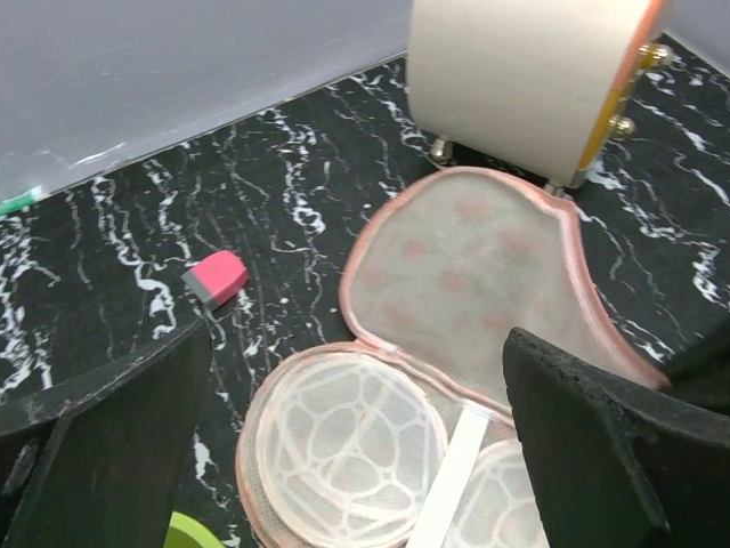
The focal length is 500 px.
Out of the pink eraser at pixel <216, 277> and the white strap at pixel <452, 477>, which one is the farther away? Farther: the pink eraser
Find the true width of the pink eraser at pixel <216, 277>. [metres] Around 0.053 metres, I'd say.
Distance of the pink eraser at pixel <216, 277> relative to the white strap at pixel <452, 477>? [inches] It's about 10.6 inches.
